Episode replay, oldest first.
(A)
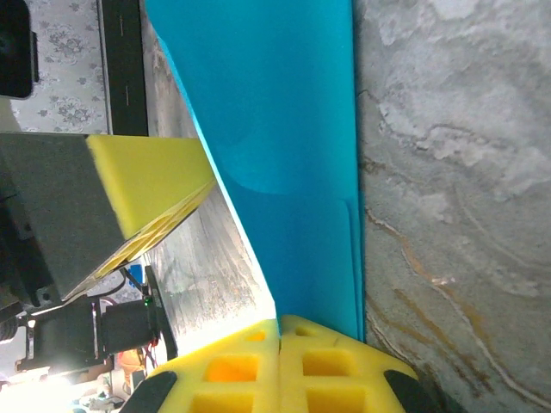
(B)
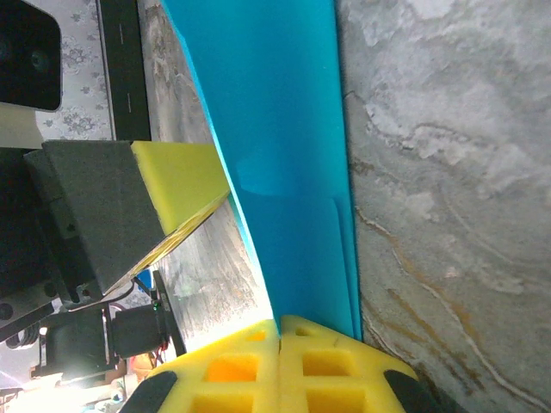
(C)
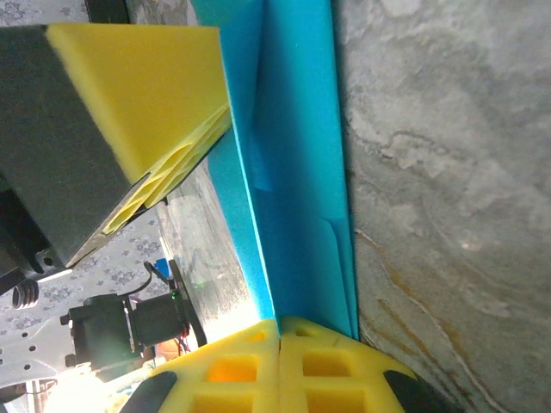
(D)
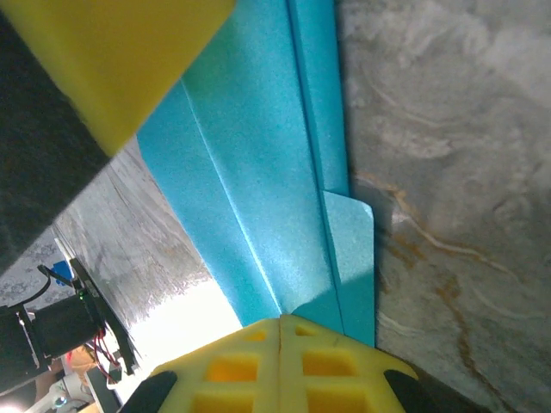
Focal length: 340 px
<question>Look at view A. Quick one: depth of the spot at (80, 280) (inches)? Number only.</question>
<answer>4.4</answer>
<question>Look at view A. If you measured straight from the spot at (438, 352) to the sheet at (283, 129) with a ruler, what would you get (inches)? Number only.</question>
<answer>2.2</answer>
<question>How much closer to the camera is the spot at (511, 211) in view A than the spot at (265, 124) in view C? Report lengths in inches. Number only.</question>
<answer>1.5</answer>
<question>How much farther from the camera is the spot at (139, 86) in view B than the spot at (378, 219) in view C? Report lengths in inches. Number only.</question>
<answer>13.5</answer>
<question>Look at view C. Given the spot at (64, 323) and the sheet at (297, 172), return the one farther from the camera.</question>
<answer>spot at (64, 323)</answer>
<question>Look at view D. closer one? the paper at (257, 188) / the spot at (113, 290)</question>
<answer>paper at (257, 188)</answer>
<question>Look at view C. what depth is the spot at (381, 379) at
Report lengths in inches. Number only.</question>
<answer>2.4</answer>
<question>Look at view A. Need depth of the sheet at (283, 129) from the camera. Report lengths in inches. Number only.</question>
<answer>3.1</answer>
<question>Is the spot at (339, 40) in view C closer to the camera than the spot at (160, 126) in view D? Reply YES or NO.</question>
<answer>YES</answer>
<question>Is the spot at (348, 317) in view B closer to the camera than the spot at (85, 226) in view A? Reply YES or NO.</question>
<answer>YES</answer>
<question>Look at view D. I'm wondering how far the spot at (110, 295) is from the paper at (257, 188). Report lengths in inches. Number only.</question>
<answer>13.0</answer>
